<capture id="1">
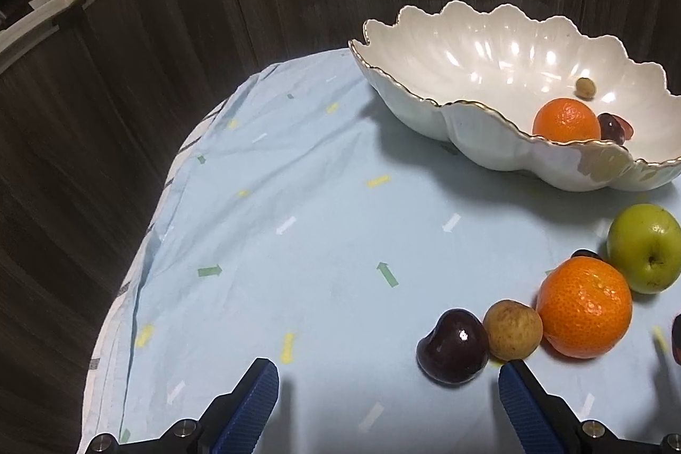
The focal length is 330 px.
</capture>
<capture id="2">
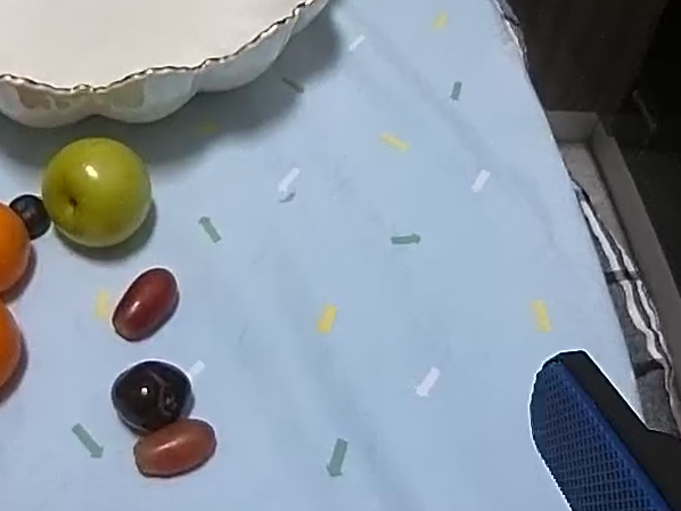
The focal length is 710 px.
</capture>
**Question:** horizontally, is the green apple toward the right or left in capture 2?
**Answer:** left

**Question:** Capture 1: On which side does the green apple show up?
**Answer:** right

